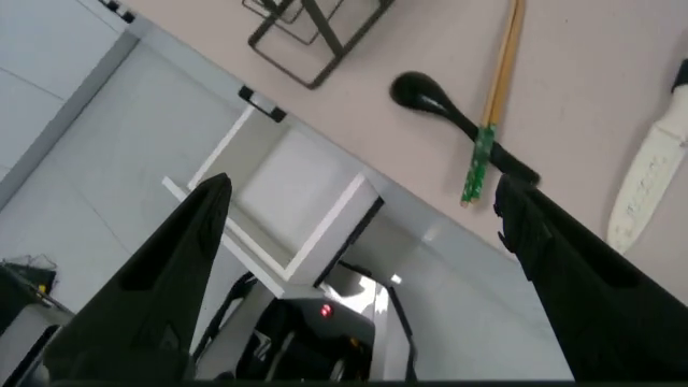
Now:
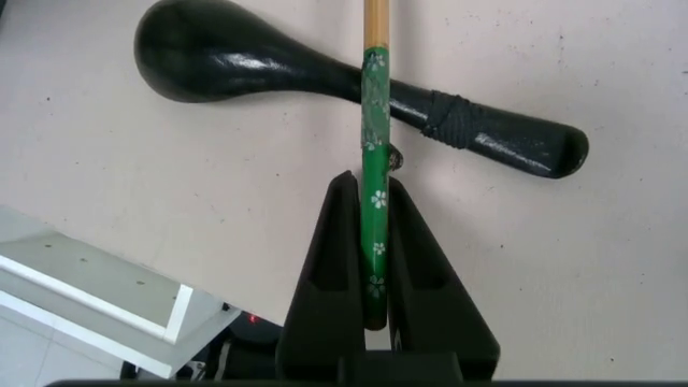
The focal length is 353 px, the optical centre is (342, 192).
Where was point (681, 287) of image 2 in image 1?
[585, 200]
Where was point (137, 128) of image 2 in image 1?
[382, 104]
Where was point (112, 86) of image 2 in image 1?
[377, 88]
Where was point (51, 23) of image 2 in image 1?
[360, 63]
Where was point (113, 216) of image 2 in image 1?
[363, 132]
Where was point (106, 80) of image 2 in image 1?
[376, 86]
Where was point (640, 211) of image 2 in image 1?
[575, 169]
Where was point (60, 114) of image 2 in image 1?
[354, 94]
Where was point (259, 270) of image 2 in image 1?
[416, 161]
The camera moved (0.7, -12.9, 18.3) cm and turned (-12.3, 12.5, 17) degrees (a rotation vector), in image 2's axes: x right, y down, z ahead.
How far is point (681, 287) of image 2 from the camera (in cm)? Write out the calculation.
Match in image 1: (585, 200)
Lens distortion: small
Corrected for the turn = (585, 200) rotated by (12.3, -12.5, -17) degrees = (474, 72)
Shift in y = 72 − 287 = -215 px
Pixels from centre = 72 − 192 = -120 px
Depth = (focal length × move down − pixels from centre × move ahead) ÷ shift = (353 × (-12.9) − (-120) × 18.3) ÷ (-215) = (-4553.7 − (-2196)) ÷ (-215) = -2357.7 ÷ (-215) = 11.0 cm
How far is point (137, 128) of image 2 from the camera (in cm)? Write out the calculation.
Match in image 1: (382, 104)
Lens distortion: small
Corrected for the turn = (382, 104) rotated by (12.3, -12.5, -17) degrees = (264, 20)
Shift in x = 264 − 137 = 127 px
Pixels from centre = 264 − 342 = -78 px
Depth = (focal length × move right − pixels from centre × move ahead) ÷ shift = (353 × 0.7 − (-78) × 18.3) ÷ 127 = (247.1 − (-1427.4)) ÷ 127 = 1674.5 ÷ 127 = 13.2 cm
